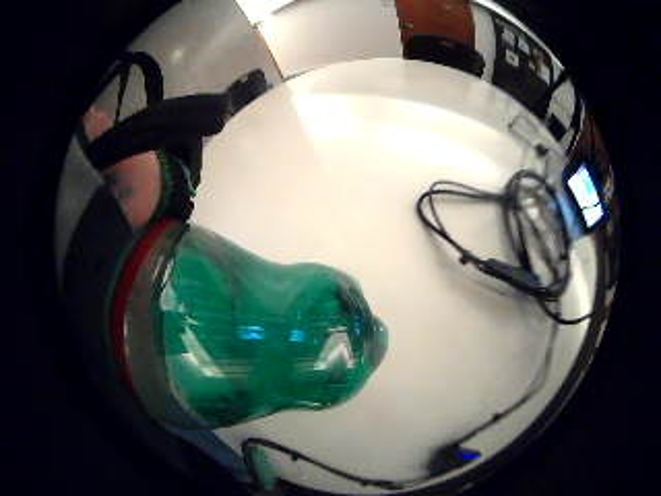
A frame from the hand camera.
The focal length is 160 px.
Operator: Say the depth of the point at (238, 213).
Robot: Roughly 183mm
Operator: Say the depth of the point at (399, 259).
Robot: Roughly 132mm
Operator: Say the depth of the point at (465, 308).
Robot: Roughly 105mm
Operator: Say the depth of the point at (428, 184).
Robot: Roughly 150mm
Operator: Say the depth of the point at (331, 209).
Robot: Roughly 161mm
